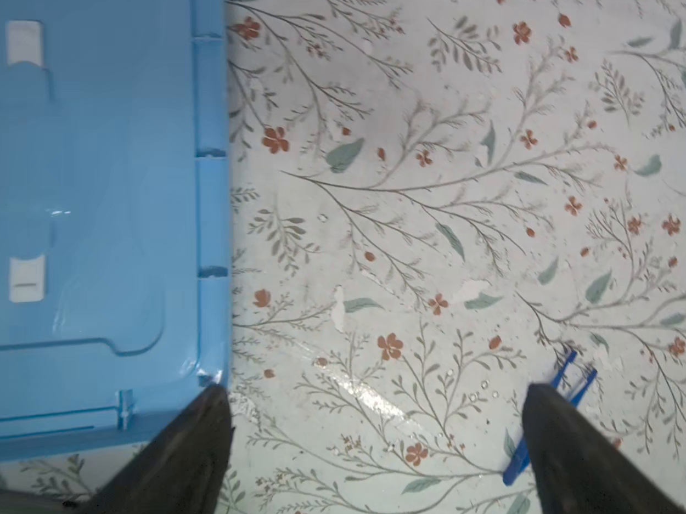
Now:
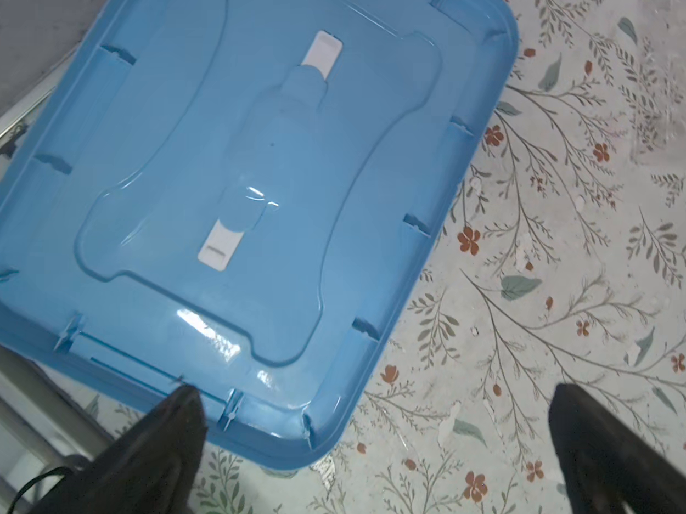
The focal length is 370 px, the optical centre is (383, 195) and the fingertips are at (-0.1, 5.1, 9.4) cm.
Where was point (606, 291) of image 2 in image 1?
[431, 113]
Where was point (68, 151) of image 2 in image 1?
out of view
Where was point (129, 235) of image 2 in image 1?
out of view
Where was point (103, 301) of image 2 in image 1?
out of view
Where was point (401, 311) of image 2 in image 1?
[240, 239]
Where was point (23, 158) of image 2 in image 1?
out of view
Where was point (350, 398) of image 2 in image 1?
[229, 338]
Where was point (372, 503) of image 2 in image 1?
[304, 411]
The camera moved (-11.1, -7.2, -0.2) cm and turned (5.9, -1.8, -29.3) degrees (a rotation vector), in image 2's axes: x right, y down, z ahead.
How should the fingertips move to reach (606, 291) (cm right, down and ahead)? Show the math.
In image 1: (431, 113)
Lens distortion: small
With the camera's turn undone = (431, 113) rotated by (-5.9, 1.8, 29.3) degrees = (466, 187)
Parallax in x = 466 - 606 = -140 px
Pixels from centre = 466 - 383 = 83 px
Depth = (focal length * move right - pixels from centre * move ahead) / parallax = (370 * (-11.1) - 83 * (-0.2)) / (-140) = (-4107 - (-16.6)) / (-140) = -4090.4 / (-140) = 29.2 cm
Right of the camera ≈ 17.8 cm
Down from the camera ≈ 7.1 cm
From the fingertips = (right, down, depth) - fingertips = (17.8, 7.1, 29.2) - (-0.1, 5.1, 9.4) = (17.9, 2.0, 19.8) cm
Is that point where the fingertips would close? no
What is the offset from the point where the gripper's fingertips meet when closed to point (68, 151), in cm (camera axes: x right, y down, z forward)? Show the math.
In image 1: out of view, so can't triangulate
Estimated depth ≈ 22.9 cm
Right of the camera = (x - centre x) * depth / focal length = (68 - 383) * 22.9 / 370 = -19.5 cm
Down from the camera = (y - centre y) * depth / focal length = (151 - 195) * 22.9 / 370 = -2.7 cm
From the fingertips = (right, down, depth) - fingertips = (-19.5, -2.7, 22.9) - (-0.1, 5.1, 9.4) = (-19.4, -7.8, 13.5) cm
Is that point where the fingertips would close? no
